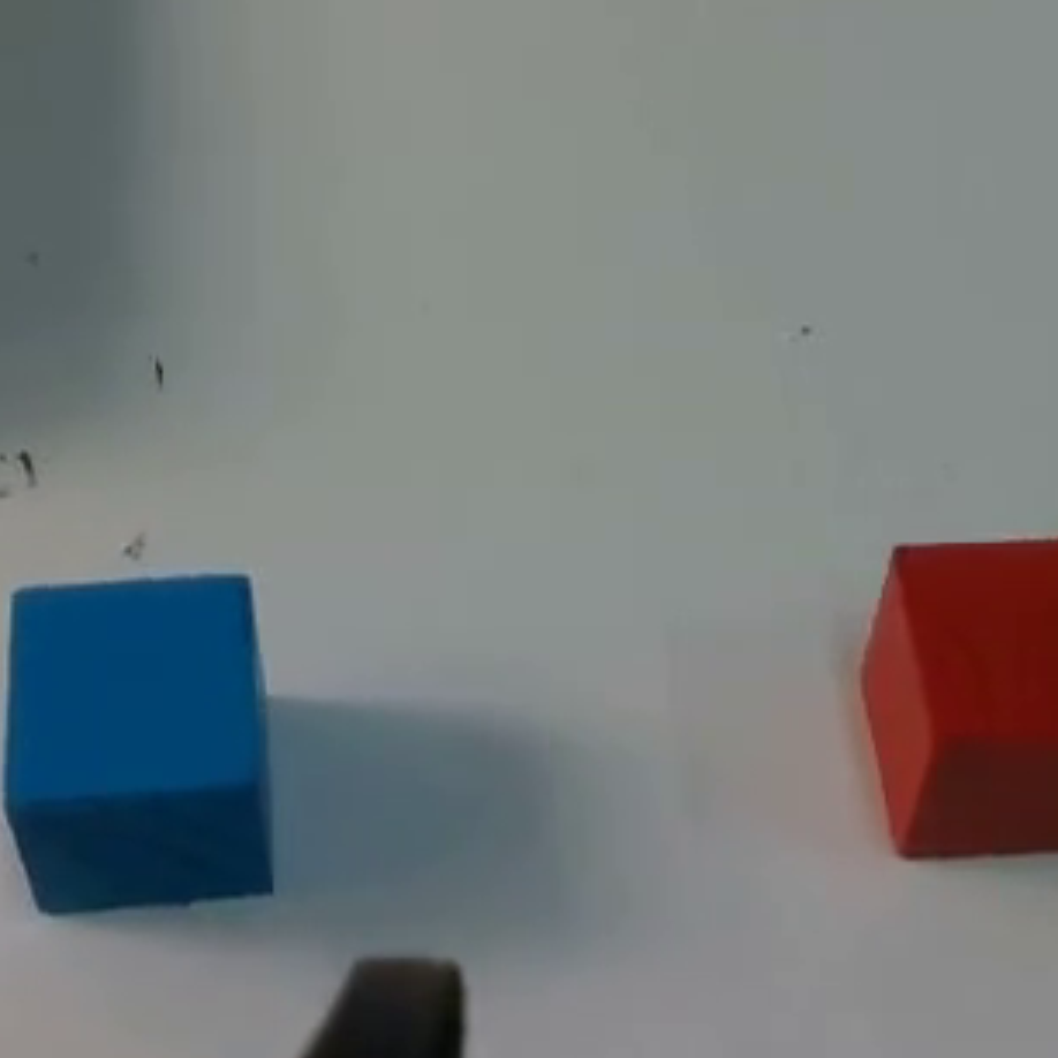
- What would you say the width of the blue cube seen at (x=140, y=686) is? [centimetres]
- Roughly 5 centimetres
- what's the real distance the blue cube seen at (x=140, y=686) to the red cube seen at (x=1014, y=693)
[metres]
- Roughly 0.18 metres
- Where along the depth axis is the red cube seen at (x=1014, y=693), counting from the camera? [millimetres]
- Roughly 425 millimetres
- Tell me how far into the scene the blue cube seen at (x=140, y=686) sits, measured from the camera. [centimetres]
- Roughly 42 centimetres
